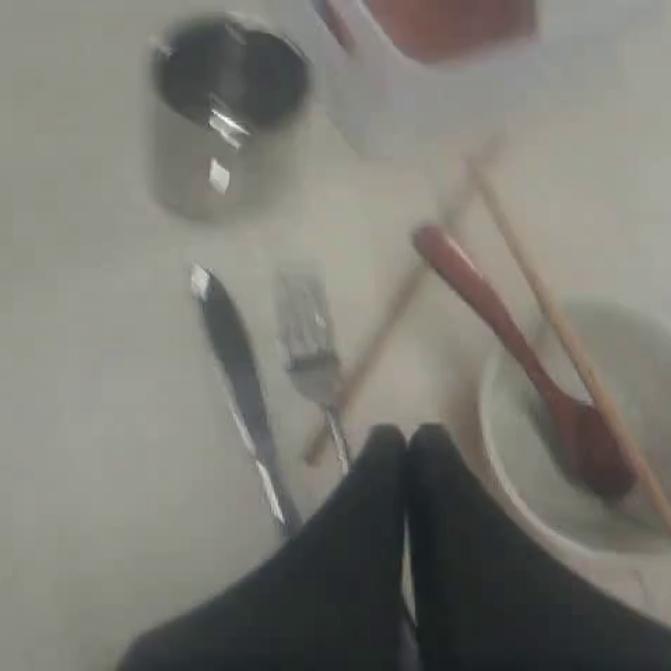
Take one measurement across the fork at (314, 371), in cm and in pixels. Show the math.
True span ≈ 2.3 cm
Edges: (290, 376), (339, 367)
Span in pixels = √((339 - 290)² + (376 - 367)²) = 50 px
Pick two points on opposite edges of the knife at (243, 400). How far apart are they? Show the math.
True span ≈ 1.5 cm
Edges: (230, 405), (263, 394)
Span in pixels = √((263 - 230)² + (405 - 394)²) = 35 px
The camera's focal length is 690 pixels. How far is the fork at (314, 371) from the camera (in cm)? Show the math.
Depth = focal length · true span / span in pixels = 690 · 2.3 / 50 = 31.7 cm
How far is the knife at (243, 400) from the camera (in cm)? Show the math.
Depth = focal length · true span / span in pixels = 690 · 1.5 / 35 = 29.6 cm
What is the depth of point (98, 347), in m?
0.29
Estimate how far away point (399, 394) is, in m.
0.33
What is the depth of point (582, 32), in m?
0.38
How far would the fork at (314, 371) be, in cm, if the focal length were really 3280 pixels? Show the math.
Depth = focal length · true span / span in pixels = 3280 · 2.3 / 50 = 150.9 cm
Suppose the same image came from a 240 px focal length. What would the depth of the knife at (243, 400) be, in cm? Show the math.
Depth = focal length · true span / span in pixels = 240 · 1.5 / 35 = 10.3 cm
